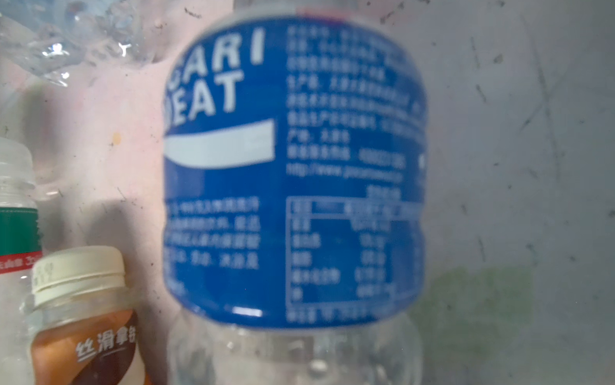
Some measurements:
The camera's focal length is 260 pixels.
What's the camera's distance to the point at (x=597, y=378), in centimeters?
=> About 8.7 cm
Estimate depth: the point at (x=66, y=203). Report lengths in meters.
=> About 0.133 m
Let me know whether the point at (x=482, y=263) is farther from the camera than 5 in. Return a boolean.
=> False
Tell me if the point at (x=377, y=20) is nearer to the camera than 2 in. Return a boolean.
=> False
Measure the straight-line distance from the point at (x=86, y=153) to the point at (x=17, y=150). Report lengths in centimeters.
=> About 2.6 cm
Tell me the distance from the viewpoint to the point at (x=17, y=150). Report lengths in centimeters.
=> About 11.5 cm
